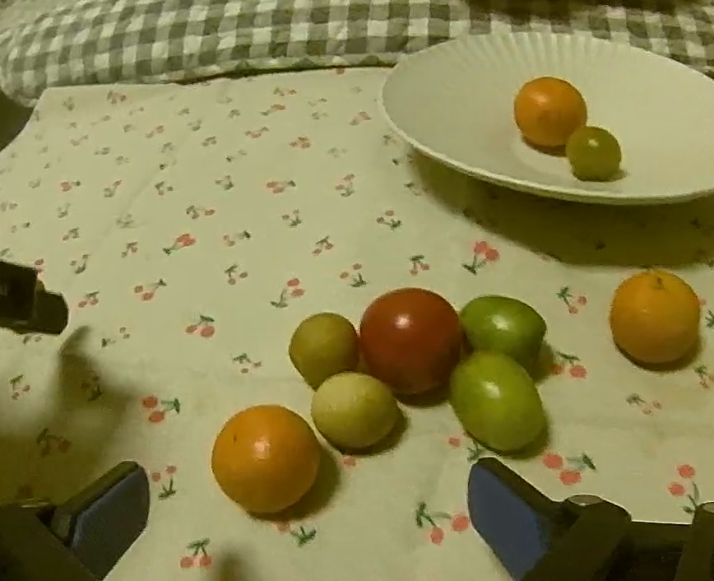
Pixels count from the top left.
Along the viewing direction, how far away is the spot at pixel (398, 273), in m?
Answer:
0.269 m, roughly.
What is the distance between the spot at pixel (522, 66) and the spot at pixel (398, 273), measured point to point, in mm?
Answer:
Just about 199 mm.
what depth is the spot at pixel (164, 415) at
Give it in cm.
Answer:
About 22.3 cm from the camera.
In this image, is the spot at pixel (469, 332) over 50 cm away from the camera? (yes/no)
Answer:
no
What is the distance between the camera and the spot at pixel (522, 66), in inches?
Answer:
Around 14.8 in.
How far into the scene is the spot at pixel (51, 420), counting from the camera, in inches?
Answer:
It's roughly 8.9 in from the lens.
